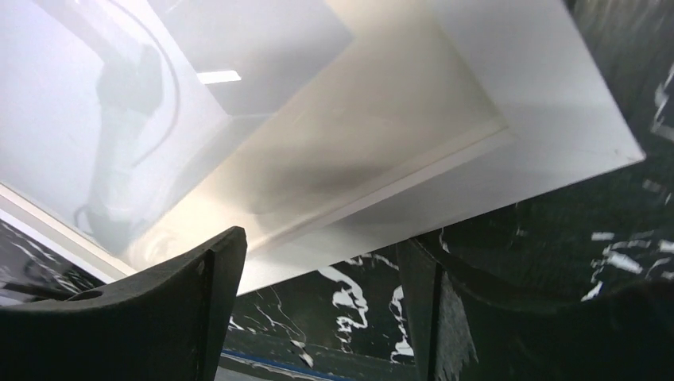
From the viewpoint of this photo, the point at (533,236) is 13 centimeters away.
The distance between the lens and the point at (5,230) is 31 centimeters.
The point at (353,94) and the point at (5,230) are 38 centimeters apart.
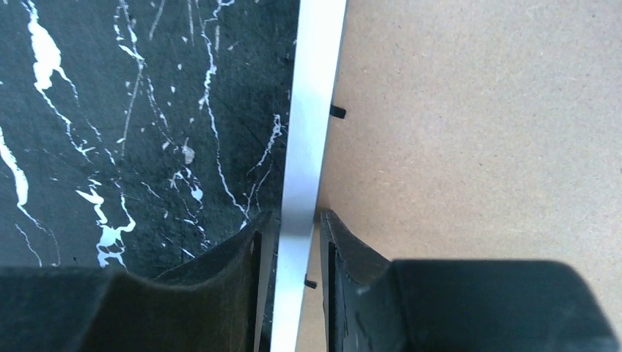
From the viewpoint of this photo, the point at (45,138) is 15 centimeters away.
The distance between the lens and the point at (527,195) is 15 centimeters.
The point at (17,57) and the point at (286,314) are 18 centimeters apart.
